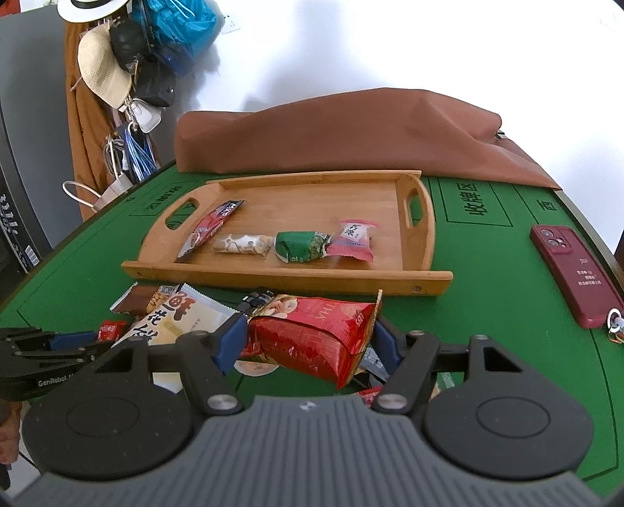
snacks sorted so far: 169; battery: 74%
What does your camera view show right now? It shows a black gripper around a red packet over a green table, with more packets nearby, a wooden tray holding four wrapped snacks, a folded brown cover behind it and a dark red phone on the right.
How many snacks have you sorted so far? 169 snacks
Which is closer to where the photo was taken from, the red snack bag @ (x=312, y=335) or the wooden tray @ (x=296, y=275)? The red snack bag
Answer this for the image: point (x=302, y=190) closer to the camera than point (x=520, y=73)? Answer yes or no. Yes
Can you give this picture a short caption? A gripper holds a red snack bag in front of a wooden tray of wrapped snacks on a green table.
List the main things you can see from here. Wooden tray, wrapped snacks, phone, brown cover, hats, green table, black gripper
